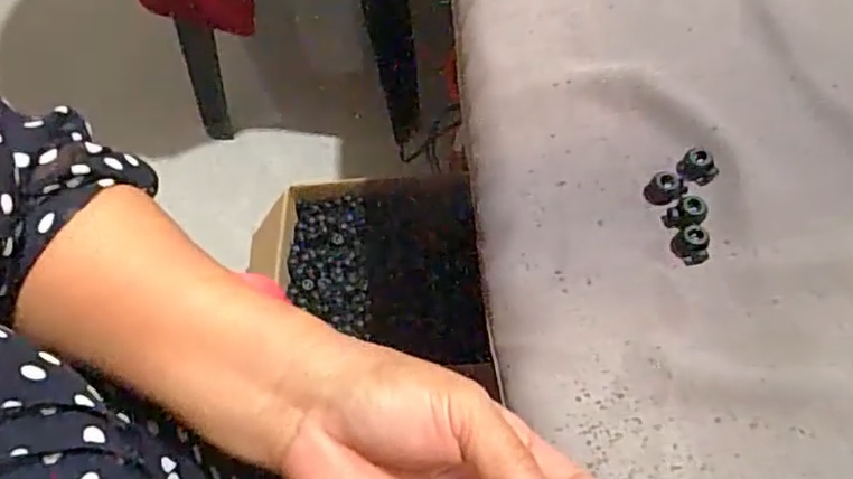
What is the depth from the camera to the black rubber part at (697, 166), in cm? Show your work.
Edge pixels: (683, 155), (712, 180)
True span parallel to the image plane ≈ 2.1 cm
Span in the image = sqrt((712 - 683)^2 + (180 - 155)^2) = 38 px
Focal length ≈ 690 px
Depth = focal length * true span / span in the image = 690 * 2.1 / 38 = 38.1 cm
